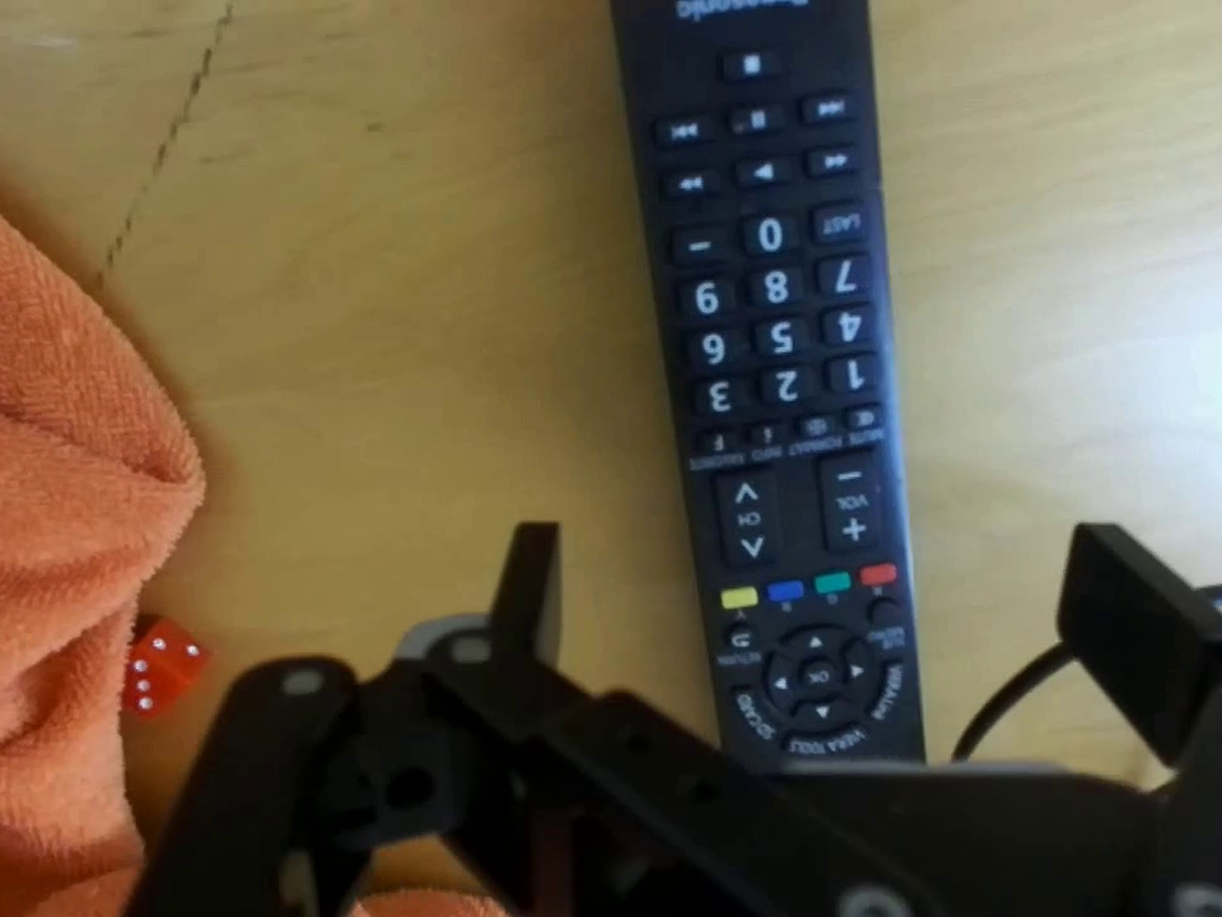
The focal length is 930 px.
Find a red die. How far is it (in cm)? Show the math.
Location: (162, 666)
Edges: (131, 649), (181, 693)
Size in the image = √((181 − 131)² + (693 − 649)²) = 67 px
Actual size ≈ 1.6 cm
Distance from the camera = focal length × actual size ÷ size in the image = 930 × 1.6 ÷ 67 = 22.2 cm
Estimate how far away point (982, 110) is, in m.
0.210
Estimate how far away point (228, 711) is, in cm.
10.2
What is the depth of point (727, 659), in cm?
21.6
